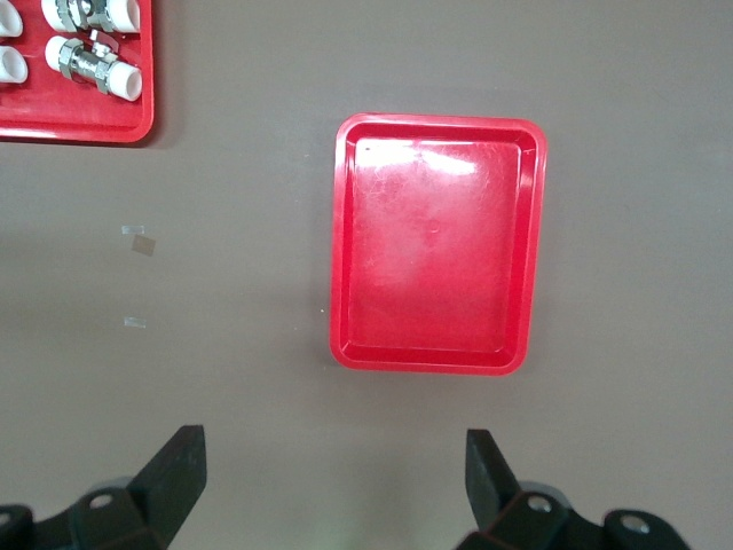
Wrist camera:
Q: distance from camera to the red tray at pixel (435, 245)?
A: 23.6 inches.
Q: Could you estimate how far the surface at (430, 256) is from the camera?
A: 23.7 inches.
Q: Compute the depth of the surface at (99, 21) in camera coordinates.
A: 20.6 inches.
Q: Does the surface at (178, 203) fall at a range of less than 46 inches from the camera? Write 1 for yes and 0 for no.
A: 1
Q: Check: the surface at (81, 245) nearer than 50 inches to camera? Write 1 for yes and 0 for no.
A: 1
Q: Estimate the distance from the camera to the surface at (411, 175).
A: 23.0 inches.
